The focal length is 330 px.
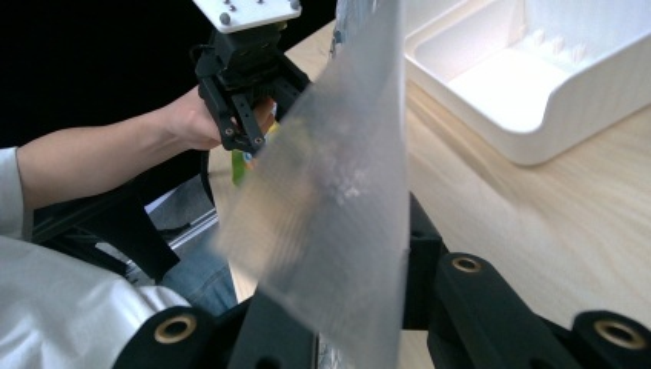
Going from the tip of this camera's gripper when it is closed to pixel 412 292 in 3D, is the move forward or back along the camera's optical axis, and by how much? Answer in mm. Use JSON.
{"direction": "back", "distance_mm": 35}

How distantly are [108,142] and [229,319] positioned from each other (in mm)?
422

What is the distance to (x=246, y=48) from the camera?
24.6 cm

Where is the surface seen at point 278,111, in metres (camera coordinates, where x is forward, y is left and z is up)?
(0.296, 0.041, 0.065)

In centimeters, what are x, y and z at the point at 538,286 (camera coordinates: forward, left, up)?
(22.1, -14.2, -6.8)

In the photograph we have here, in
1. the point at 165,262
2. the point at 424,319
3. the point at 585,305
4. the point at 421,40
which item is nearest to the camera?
the point at 424,319

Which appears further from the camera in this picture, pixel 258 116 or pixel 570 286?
pixel 258 116

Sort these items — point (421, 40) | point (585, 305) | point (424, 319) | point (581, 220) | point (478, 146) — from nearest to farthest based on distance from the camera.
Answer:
point (424, 319)
point (585, 305)
point (581, 220)
point (478, 146)
point (421, 40)

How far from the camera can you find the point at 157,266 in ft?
2.08

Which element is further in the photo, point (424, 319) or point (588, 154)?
point (588, 154)

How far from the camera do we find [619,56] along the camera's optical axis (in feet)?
0.67

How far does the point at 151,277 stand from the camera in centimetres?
65.4

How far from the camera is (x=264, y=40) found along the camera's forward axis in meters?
0.25

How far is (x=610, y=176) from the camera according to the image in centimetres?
24.6

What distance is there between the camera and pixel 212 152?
51.4cm

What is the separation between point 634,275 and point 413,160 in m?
0.18

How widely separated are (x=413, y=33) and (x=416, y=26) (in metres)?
0.02

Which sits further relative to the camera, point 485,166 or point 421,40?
point 421,40

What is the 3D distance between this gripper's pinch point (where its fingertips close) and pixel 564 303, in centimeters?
18.5

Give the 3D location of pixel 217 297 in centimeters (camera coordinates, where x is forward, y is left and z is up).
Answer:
(45.4, 14.8, -15.4)

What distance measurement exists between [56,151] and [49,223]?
167 millimetres

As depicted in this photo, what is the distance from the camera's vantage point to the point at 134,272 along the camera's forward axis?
1423 millimetres

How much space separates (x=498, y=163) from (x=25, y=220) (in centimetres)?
54.1

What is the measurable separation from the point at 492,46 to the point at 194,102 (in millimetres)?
321

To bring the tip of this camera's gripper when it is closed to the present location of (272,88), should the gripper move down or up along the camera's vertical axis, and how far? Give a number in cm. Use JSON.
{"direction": "up", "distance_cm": 8.6}

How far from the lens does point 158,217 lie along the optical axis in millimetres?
1609

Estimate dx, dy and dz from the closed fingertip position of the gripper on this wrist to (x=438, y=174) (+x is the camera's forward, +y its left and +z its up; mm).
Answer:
(200, -97, 16)
